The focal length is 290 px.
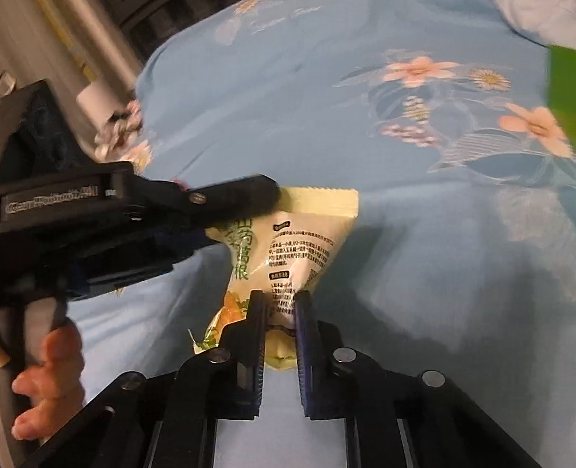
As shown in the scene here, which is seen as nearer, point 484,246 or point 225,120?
point 484,246

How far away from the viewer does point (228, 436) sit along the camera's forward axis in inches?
5.35

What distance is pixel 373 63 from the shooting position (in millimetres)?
395

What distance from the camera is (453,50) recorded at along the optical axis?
331 mm

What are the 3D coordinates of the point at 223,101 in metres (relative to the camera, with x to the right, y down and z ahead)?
(-0.128, -0.266, 0.535)

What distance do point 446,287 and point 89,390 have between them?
0.29 metres

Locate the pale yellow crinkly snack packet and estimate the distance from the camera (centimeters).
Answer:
(280, 251), 12.9 centimeters

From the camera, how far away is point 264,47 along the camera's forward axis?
1.754ft

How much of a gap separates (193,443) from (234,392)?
0.02 m

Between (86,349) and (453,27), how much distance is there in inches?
29.00

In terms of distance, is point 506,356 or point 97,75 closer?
point 506,356

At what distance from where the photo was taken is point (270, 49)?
532mm

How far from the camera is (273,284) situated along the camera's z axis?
4.95 inches

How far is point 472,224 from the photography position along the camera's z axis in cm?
16.0

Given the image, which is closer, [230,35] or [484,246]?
[484,246]

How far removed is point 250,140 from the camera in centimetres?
37.5

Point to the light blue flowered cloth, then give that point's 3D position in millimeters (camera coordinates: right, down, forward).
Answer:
(328,43), at (83, -377, 486)

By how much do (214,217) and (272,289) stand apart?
0.130 ft

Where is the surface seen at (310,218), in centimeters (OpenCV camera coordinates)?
(1.0, -0.7, 13.3)
